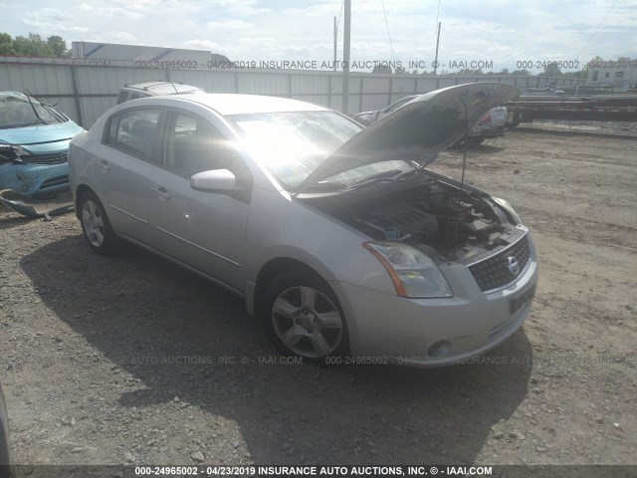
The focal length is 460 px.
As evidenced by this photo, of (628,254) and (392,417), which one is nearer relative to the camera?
(392,417)

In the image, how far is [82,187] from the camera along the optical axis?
489 centimetres

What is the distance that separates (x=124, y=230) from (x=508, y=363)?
138 inches

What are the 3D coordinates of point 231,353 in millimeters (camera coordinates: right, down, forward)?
(-617, 808, 3273)

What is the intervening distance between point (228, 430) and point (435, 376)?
1.36m

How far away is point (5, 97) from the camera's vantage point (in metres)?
7.68

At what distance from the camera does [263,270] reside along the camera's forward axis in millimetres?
3135

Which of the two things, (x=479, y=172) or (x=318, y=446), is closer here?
(x=318, y=446)

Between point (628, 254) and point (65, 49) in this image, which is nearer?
point (628, 254)

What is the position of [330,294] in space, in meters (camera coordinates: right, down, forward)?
(0.08, 0.33, 2.79)

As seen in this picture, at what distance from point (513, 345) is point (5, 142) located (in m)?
6.86

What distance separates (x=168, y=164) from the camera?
3848 millimetres

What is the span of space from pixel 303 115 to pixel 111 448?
115 inches

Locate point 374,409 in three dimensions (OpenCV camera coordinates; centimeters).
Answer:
(33, 100, 272)

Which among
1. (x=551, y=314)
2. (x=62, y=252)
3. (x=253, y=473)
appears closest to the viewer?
(x=253, y=473)

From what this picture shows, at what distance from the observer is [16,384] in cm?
292

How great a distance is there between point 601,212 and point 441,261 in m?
5.47

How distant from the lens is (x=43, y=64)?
42.5 feet

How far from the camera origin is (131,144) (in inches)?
169

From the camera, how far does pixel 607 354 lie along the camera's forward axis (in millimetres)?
3293

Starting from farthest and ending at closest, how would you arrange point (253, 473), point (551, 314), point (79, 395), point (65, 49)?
point (65, 49) → point (551, 314) → point (79, 395) → point (253, 473)

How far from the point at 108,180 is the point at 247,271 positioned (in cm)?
205

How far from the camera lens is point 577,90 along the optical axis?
3328cm
